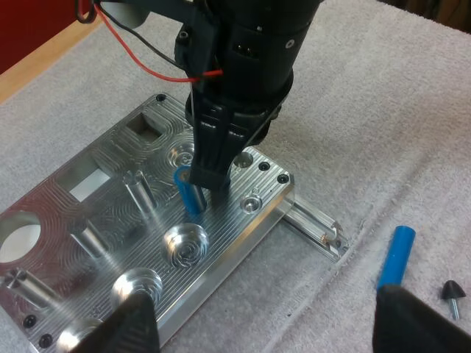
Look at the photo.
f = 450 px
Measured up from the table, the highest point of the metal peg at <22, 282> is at 102 mm.
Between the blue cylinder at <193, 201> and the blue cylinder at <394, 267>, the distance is 182 mm.
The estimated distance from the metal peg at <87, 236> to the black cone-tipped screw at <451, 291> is 296 mm.
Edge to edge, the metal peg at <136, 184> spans 17 mm.
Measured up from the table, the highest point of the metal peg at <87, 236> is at 100 mm.
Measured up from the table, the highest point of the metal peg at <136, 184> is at 101 mm.
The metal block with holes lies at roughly 387 mm from the camera.
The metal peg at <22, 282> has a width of 17 mm.
